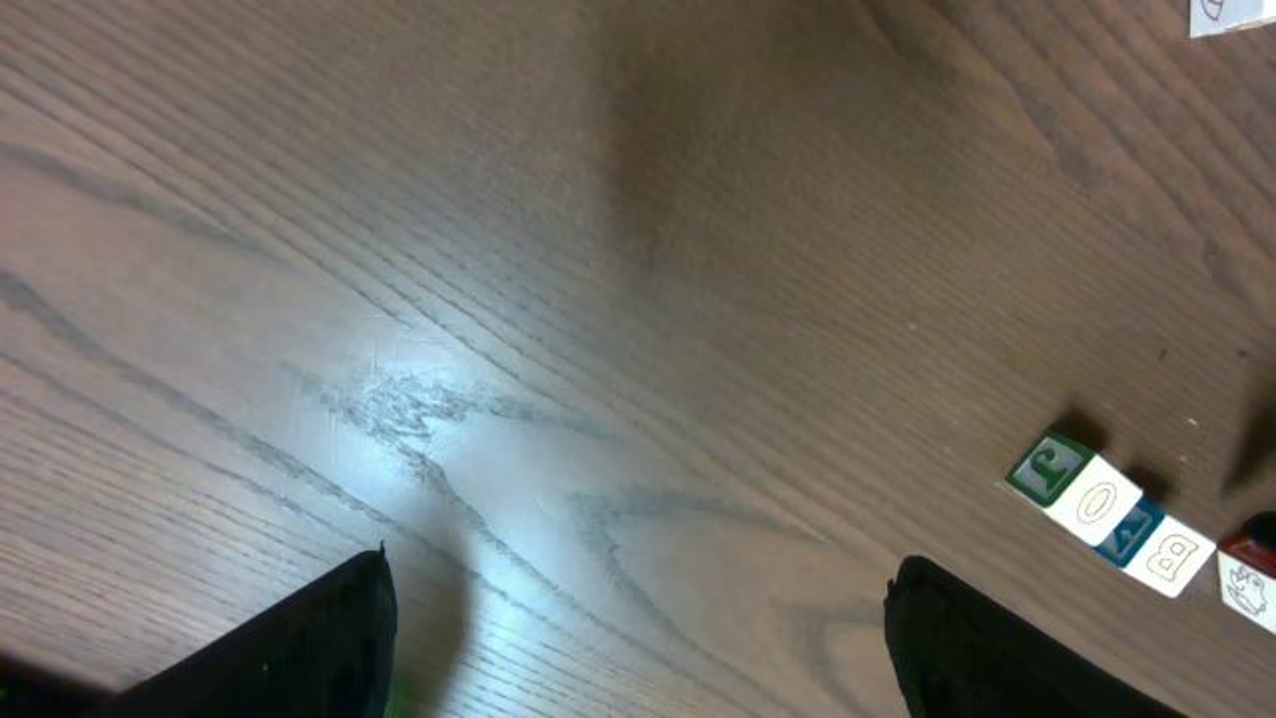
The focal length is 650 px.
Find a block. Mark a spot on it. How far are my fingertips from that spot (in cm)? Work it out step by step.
Where the fingertips would meet: pixel (636, 589), depth ≈ 9.5 cm
Block: pixel (1065, 479), depth ≈ 26.0 cm
Ahead = object depth - fingertip depth = 26.0 - 9.5 = 16.5 cm
Right of the fingertips ≈ 17.2 cm
Down from the fingertips ≈ 1.5 cm
Total distance = √(ahead² + right² + down²) = √(16.5² + 17.2² + 1.5²) = 23.9 cm
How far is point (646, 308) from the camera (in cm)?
25.3
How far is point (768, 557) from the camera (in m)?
0.28
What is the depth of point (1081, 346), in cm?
27.5
